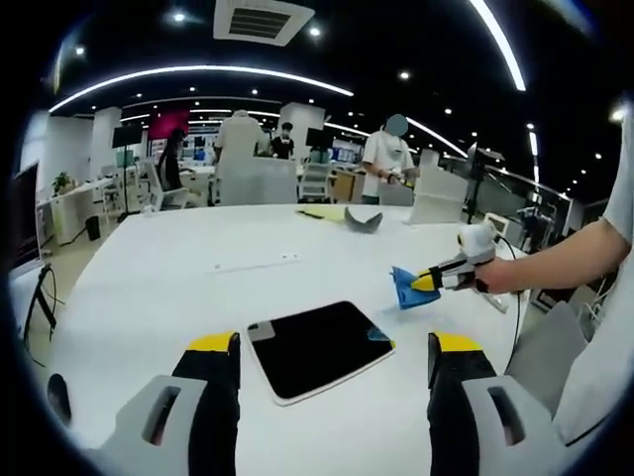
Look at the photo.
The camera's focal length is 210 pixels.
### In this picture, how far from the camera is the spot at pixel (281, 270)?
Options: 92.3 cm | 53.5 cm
53.5 cm

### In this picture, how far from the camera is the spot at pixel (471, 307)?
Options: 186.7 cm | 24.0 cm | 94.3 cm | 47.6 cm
47.6 cm

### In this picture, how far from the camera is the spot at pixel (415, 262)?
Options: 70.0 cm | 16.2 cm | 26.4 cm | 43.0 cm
70.0 cm

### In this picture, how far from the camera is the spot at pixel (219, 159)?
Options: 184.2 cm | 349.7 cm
184.2 cm

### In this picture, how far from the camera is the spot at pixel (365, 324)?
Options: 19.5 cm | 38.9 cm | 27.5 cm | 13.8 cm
38.9 cm

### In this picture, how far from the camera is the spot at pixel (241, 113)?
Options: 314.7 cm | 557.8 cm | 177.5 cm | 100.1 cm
177.5 cm

